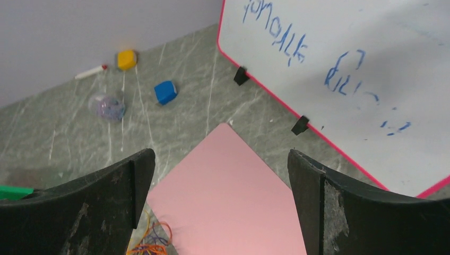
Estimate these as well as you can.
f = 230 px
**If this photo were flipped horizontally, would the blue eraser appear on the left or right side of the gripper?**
right

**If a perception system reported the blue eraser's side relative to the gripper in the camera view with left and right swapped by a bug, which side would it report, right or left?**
right

